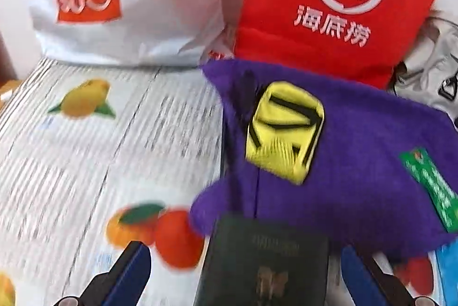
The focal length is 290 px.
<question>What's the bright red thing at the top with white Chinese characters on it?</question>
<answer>a red bag</answer>
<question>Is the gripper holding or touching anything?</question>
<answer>No, it doesn't appear to be holding or touching anything.</answer>
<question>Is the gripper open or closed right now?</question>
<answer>It's open, with the two fingers well apart.</answer>
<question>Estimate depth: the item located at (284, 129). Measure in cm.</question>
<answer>28.4 centimetres</answer>
